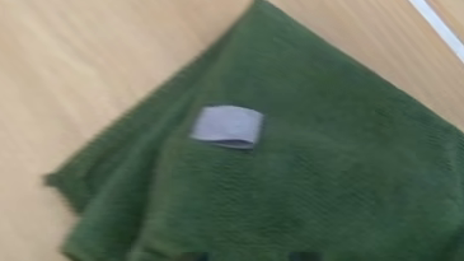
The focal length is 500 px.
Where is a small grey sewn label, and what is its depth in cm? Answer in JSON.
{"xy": [224, 125], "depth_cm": 24.6}
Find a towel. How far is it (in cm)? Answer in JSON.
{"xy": [354, 176], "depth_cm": 25.7}
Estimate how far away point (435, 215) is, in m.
0.26
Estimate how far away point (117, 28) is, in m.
0.28
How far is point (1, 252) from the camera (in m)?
0.22
